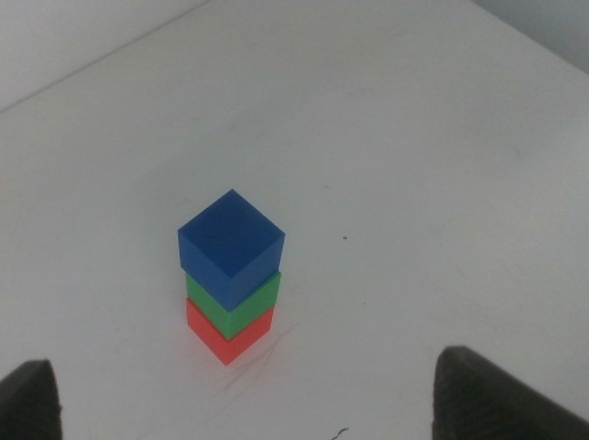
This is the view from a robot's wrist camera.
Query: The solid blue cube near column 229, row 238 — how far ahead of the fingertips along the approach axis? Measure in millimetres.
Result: 270
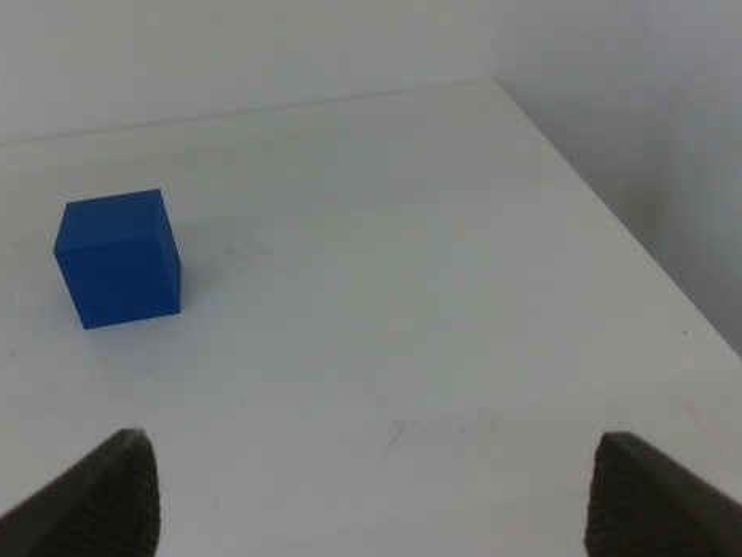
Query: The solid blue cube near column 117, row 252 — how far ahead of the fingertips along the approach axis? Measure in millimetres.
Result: 242
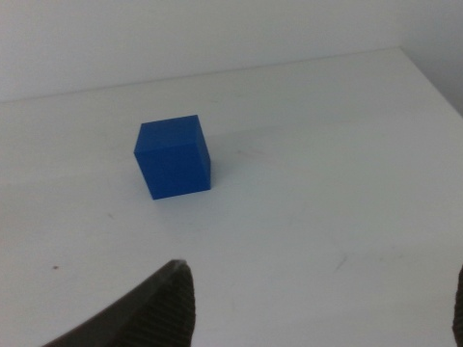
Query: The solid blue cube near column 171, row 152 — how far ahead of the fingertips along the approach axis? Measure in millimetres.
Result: 243
